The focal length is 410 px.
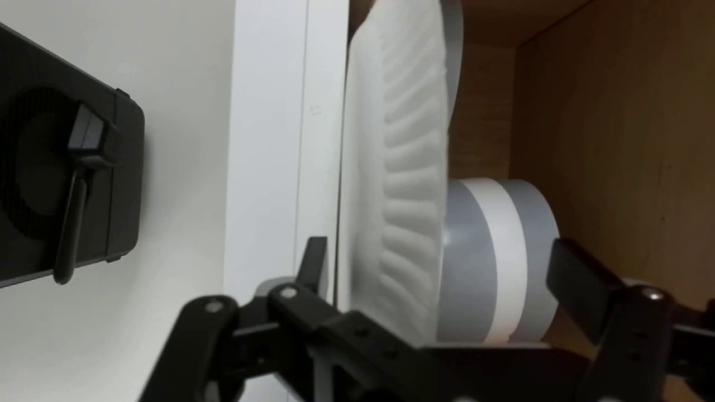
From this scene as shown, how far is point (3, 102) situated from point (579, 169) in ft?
1.54

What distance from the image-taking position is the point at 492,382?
8.4 centimetres

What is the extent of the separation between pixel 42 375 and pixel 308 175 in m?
0.52

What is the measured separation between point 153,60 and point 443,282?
1.412ft

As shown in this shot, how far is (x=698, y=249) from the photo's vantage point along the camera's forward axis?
0.925 ft

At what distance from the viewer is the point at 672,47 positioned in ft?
1.01

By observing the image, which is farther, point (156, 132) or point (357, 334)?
point (156, 132)

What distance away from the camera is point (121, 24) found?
1.611 feet

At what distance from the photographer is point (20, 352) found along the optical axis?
19.29 inches

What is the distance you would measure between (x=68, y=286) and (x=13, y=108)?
1.004 feet

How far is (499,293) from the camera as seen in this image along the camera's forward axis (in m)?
0.34

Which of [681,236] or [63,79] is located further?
[63,79]

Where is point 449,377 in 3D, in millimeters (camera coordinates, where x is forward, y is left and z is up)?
(74, -16, -32)

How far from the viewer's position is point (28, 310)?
49.0 centimetres

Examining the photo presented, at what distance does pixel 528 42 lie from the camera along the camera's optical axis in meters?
0.51

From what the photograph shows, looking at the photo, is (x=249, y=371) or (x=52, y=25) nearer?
(x=249, y=371)

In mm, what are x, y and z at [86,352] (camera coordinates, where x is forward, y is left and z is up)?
(499, 334, -182)
